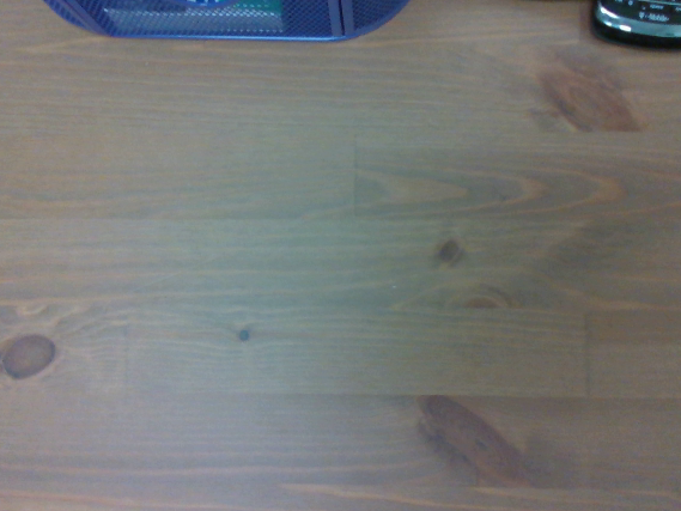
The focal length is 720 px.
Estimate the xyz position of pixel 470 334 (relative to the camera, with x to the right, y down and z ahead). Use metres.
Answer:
(0.075, 0.045, 0.417)

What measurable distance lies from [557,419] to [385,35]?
242 millimetres

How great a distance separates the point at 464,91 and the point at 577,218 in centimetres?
9.8

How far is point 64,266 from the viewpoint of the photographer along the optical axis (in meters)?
0.43

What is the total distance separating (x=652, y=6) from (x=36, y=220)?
373mm

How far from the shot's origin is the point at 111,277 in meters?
0.42

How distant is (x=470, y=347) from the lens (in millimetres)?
417

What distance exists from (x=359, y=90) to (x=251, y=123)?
0.07 m

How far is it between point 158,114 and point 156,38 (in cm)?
4.6

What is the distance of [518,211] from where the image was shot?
0.42 metres

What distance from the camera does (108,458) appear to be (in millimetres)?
421

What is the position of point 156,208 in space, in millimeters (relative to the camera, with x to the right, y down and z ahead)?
(-109, -28, 427)

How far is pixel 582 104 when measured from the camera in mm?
421

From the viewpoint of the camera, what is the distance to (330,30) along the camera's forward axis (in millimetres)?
419

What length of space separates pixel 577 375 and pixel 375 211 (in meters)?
0.15

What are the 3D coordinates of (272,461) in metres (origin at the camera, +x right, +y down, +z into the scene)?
(-0.039, 0.118, 0.418)

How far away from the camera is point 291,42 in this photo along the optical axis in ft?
1.42

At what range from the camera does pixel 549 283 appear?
0.42 meters
